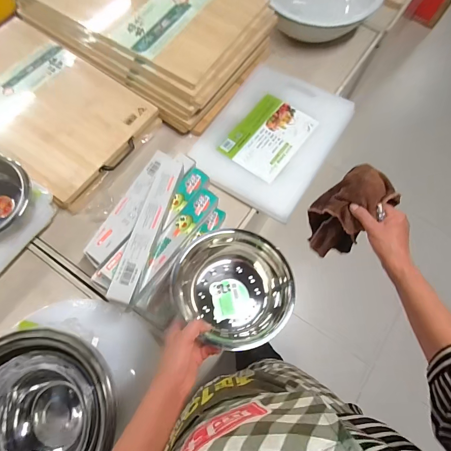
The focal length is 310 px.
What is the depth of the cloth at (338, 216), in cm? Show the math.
Edges: (310, 247), (384, 175)
Actual span ≈ 19.1 cm
Apparent span = √((384 - 310)² + (247 - 175)²) = 103 px
Depth = focal length × actual span / apparent span = 310 × 19.1 / 103 = 57.5 cm
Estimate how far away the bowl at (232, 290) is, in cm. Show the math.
Edges: (170, 290), (294, 290)
Actual span ≈ 20.7 cm
Apparent span = 294 - 170 = 124 px
Depth = focal length × actual span / apparent span = 310 × 20.7 / 124 = 51.8 cm
